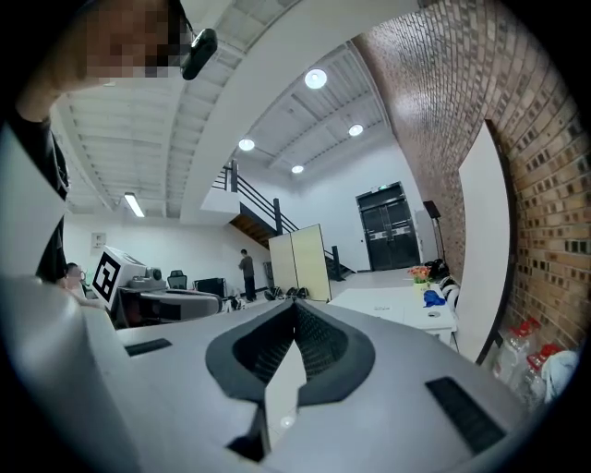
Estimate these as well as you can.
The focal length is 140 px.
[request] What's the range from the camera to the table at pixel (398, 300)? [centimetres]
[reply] Maybe 74.3 cm.
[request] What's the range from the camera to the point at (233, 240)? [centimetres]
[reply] Maybe 469.1 cm.
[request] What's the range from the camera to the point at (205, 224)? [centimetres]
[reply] Maybe 388.9 cm.
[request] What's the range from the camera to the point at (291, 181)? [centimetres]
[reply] Maybe 758.7 cm.
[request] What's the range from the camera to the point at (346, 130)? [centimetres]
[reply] Maybe 512.3 cm.
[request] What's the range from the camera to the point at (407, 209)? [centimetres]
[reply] Maybe 440.9 cm.
